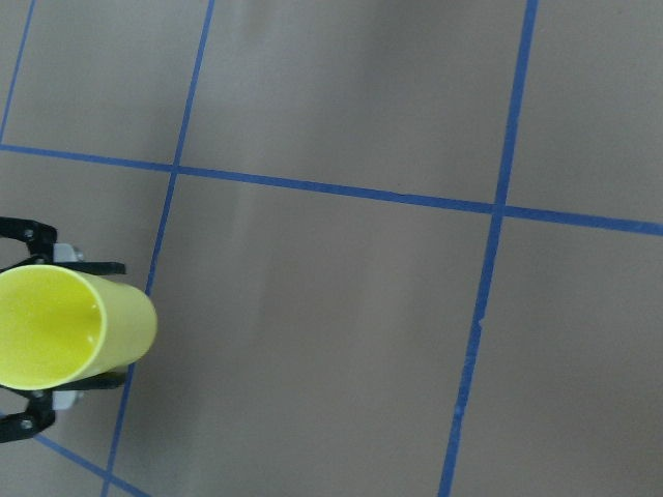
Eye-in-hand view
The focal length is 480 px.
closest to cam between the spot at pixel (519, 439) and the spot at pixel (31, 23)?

the spot at pixel (519, 439)

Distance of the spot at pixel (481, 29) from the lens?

18.1 inches

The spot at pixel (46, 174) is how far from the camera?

28.0 inches

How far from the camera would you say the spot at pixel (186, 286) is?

22.3 inches

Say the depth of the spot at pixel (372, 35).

20.0 inches

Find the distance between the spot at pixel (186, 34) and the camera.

24.3 inches

